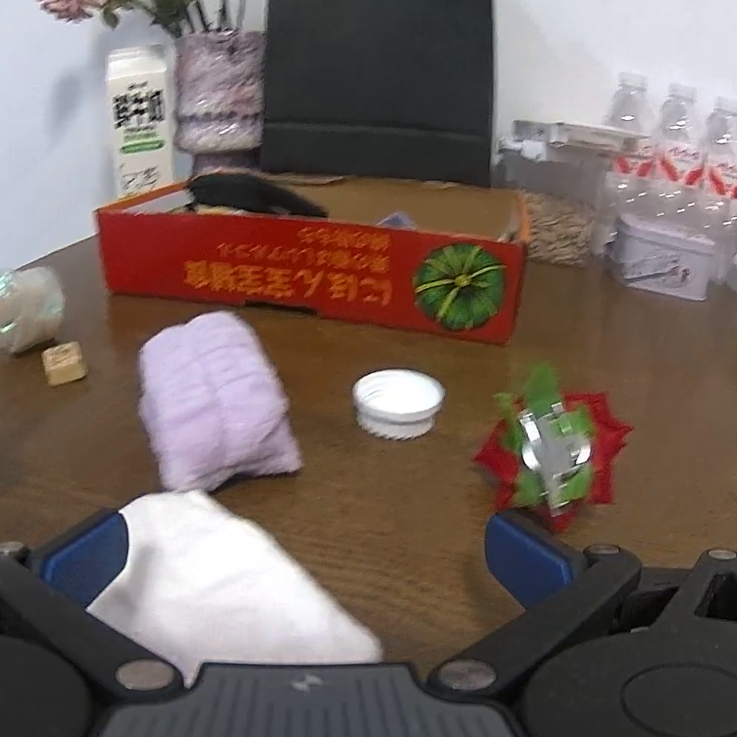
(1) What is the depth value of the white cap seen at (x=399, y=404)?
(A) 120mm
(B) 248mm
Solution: B
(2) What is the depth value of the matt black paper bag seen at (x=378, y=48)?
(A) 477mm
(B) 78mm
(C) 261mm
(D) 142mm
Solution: A
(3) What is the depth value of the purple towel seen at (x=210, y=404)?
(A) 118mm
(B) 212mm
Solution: B
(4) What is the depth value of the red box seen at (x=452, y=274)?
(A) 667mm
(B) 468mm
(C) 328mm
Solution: C
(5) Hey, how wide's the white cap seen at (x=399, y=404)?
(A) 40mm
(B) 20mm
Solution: A
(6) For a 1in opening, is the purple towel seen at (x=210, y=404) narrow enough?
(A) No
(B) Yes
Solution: A
